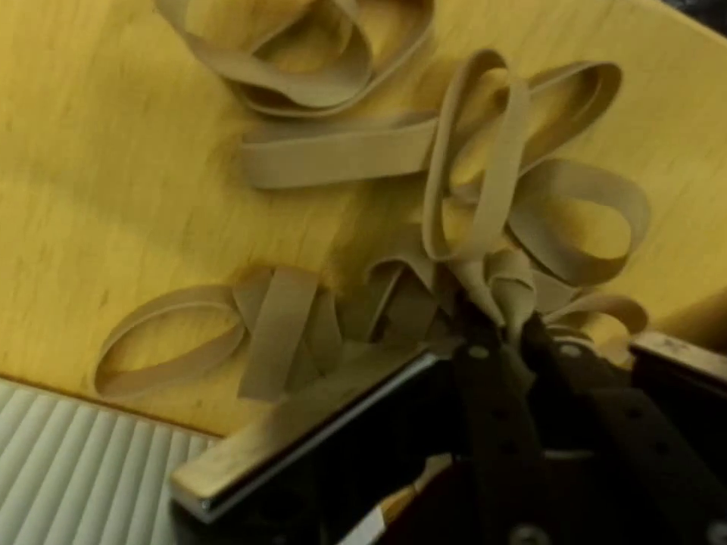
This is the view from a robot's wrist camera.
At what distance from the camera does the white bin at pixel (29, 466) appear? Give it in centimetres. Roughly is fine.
16
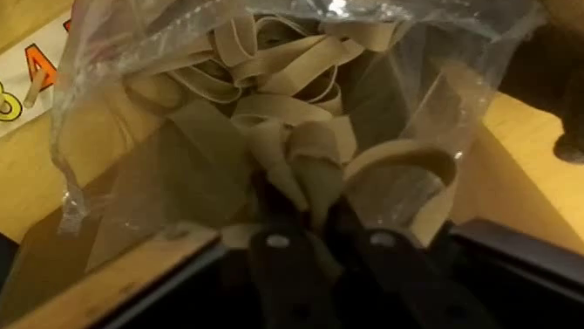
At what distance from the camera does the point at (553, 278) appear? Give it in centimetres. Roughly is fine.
12
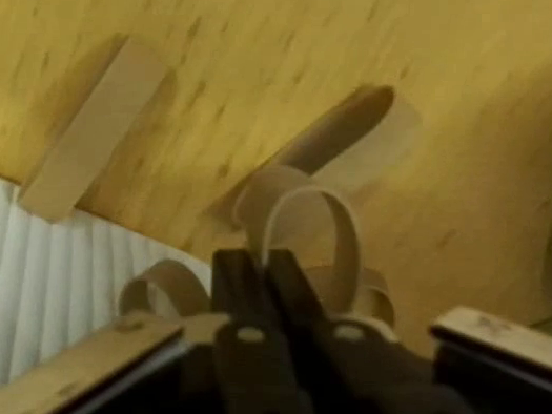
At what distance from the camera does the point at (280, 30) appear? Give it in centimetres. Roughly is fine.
20
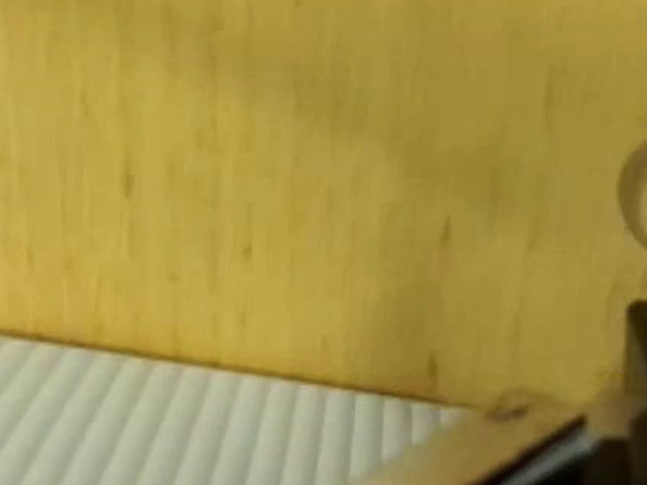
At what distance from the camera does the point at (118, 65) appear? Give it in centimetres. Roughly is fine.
22
